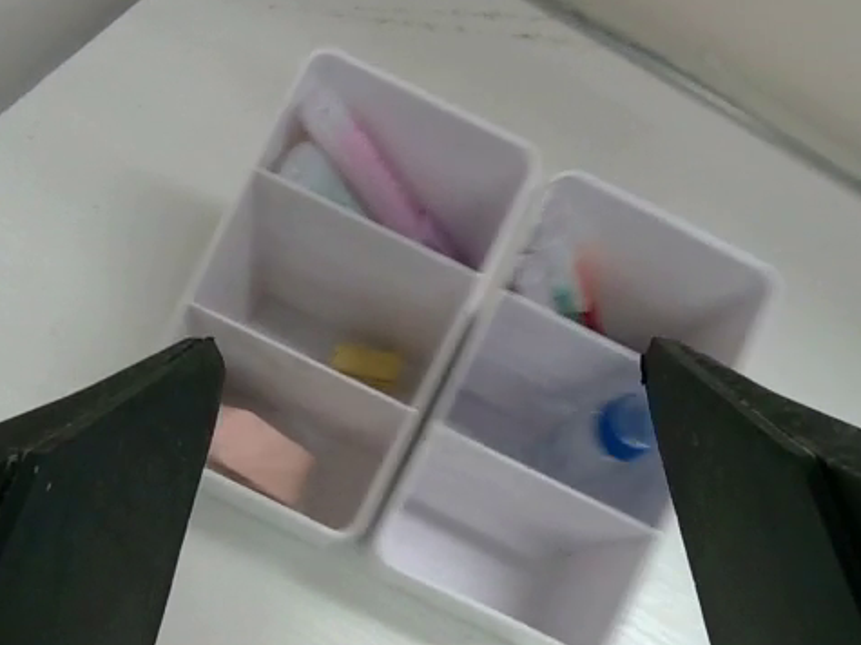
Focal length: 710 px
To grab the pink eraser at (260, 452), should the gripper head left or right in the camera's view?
left
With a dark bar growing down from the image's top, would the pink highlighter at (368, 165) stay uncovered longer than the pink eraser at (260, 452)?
no
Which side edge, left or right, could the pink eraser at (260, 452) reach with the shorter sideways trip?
left
